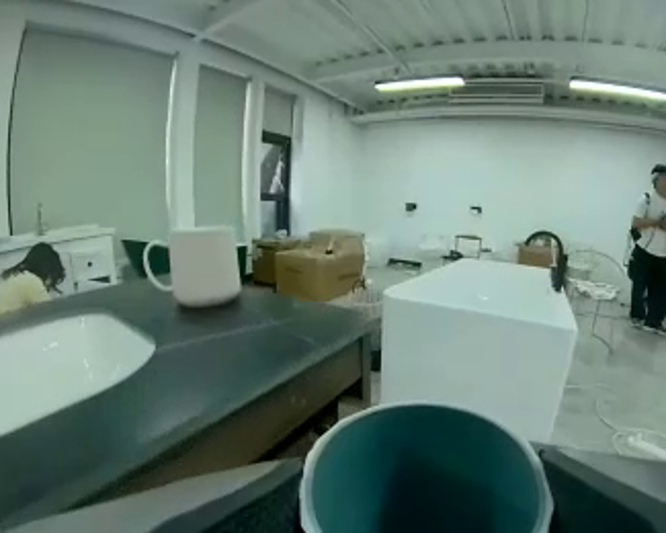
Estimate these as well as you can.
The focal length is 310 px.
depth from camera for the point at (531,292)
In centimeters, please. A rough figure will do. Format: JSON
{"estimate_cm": 125}
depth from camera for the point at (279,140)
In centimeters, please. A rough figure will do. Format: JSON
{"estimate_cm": 453}
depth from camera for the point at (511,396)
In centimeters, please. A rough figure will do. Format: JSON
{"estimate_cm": 91}
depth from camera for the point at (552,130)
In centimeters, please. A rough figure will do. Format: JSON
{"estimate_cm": 371}
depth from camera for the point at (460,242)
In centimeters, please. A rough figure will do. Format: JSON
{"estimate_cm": 381}
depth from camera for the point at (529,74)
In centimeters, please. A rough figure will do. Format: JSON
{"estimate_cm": 322}
